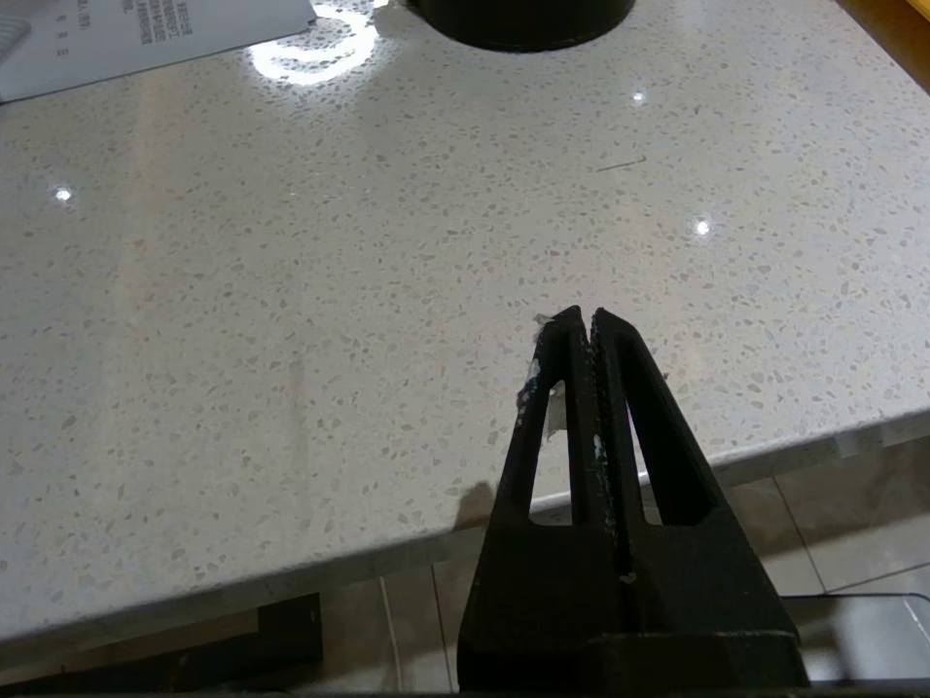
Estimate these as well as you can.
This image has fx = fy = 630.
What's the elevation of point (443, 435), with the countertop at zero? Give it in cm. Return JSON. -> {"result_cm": 0.0}
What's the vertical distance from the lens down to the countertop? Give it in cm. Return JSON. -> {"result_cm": 20.9}
